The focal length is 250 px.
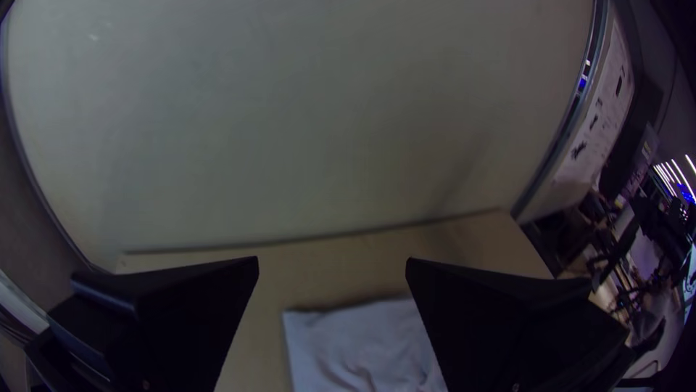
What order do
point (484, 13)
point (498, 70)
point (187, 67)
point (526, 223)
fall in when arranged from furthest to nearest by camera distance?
point (526, 223)
point (498, 70)
point (484, 13)
point (187, 67)

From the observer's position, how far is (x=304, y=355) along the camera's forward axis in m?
0.369

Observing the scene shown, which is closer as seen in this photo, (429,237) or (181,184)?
(181,184)

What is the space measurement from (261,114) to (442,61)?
334 mm

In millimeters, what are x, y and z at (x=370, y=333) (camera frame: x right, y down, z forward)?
(73, 255, 423)

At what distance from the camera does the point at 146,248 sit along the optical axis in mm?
477

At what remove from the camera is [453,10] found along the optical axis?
1.011ft

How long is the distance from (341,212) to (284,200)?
138mm

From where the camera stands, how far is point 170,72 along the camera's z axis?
10.77 inches

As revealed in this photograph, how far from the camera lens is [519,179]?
2.346ft

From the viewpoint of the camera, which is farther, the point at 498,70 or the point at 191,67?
the point at 498,70

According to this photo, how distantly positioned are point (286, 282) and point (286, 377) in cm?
19.8

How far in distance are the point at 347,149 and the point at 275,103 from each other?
0.160 metres

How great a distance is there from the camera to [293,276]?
0.501 meters

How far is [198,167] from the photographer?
393 mm

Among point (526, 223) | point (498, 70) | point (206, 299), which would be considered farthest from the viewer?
point (526, 223)

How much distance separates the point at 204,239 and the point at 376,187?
0.403 meters

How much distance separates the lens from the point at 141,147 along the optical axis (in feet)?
1.074

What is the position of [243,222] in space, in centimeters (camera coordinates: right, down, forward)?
(-18.8, 5.0, 51.0)

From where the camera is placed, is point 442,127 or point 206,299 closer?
point 206,299

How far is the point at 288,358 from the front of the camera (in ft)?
1.200

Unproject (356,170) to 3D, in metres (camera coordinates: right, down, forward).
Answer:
(0.048, -0.056, 0.499)

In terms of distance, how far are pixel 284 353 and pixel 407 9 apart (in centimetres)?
60.7
